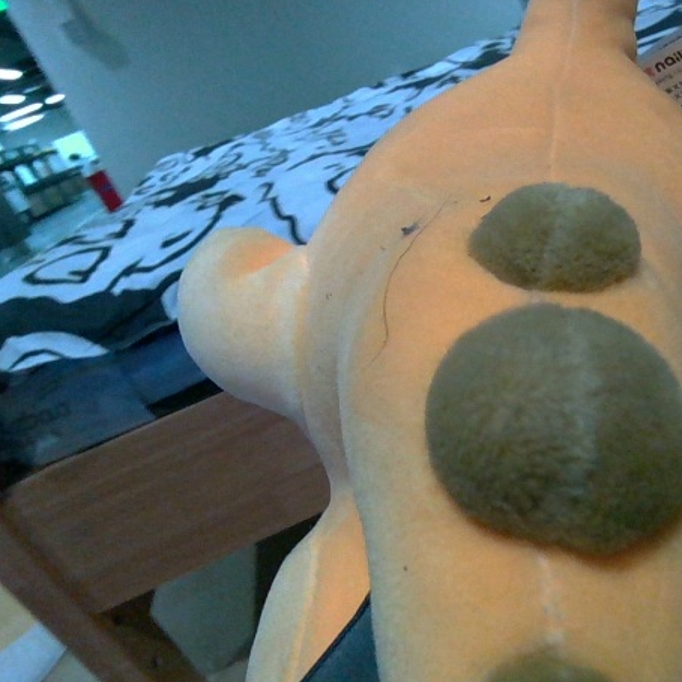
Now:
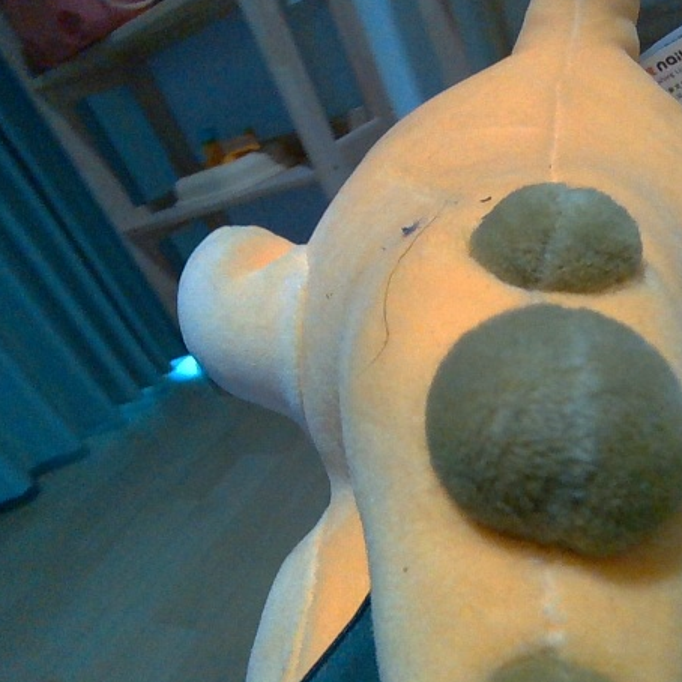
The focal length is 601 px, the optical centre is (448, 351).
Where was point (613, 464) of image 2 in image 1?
on the gripper
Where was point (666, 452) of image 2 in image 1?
on the gripper
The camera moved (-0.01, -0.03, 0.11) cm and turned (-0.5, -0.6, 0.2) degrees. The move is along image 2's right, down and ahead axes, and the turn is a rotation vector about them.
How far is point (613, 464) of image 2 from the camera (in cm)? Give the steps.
In image 1: it moves with the camera, so can't triangulate
Depth by eye ~ 5.4 cm
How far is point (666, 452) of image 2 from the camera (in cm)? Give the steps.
In image 1: it moves with the camera, so can't triangulate
Depth by eye ~ 5.7 cm
